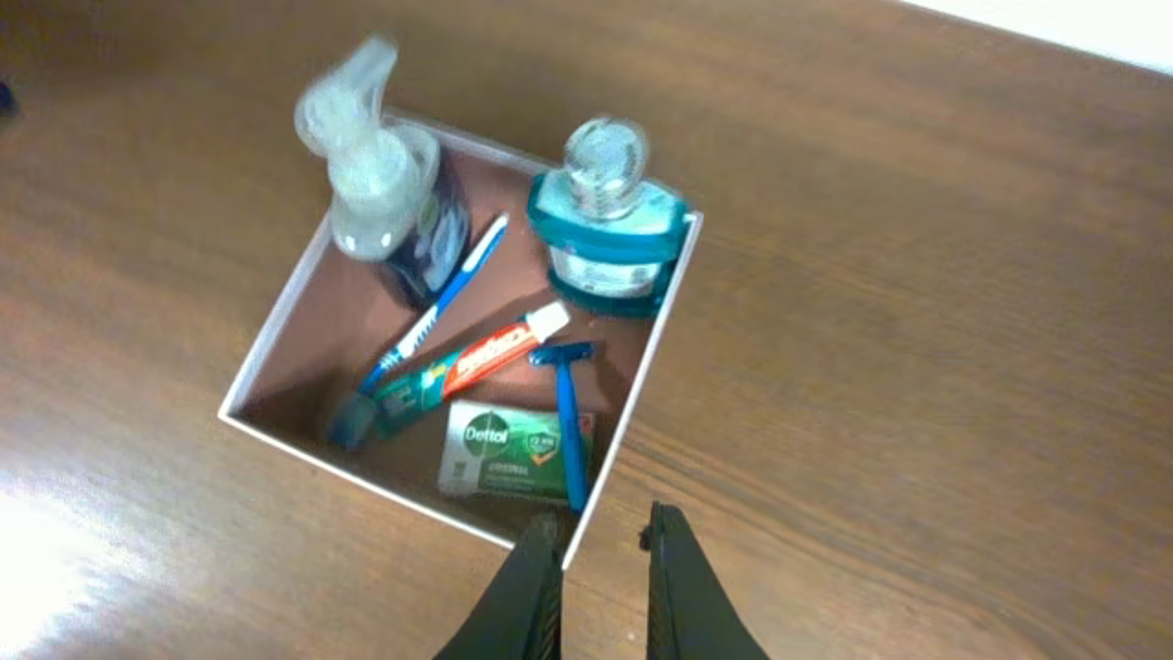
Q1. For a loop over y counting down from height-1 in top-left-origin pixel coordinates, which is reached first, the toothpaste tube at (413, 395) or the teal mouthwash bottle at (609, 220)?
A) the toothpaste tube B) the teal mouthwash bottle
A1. A

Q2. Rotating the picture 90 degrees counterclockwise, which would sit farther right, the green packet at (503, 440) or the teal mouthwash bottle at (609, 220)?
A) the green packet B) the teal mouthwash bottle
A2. A

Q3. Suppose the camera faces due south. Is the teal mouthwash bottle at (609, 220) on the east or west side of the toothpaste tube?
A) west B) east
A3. A

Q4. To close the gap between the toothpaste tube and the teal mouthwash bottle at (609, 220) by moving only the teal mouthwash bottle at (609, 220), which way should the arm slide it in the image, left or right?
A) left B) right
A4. A

